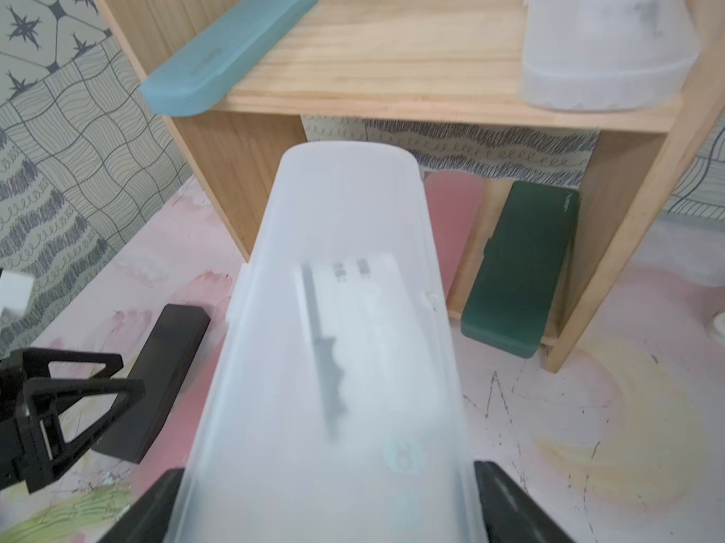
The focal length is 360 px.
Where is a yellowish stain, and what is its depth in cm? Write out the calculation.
Location: (620, 454)
Opposite edges: (598, 494), (662, 367)
Span in pixels = √((662 - 598)² + (494 - 367)²) = 142 px
Physical span ≈ 14.2 cm
Distance from the camera = focal length × physical span / span in pixels = 360 × 14.2 / 142 = 36.0 cm
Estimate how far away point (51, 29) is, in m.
0.55
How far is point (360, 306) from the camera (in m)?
0.13
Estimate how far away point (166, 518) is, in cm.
8.4
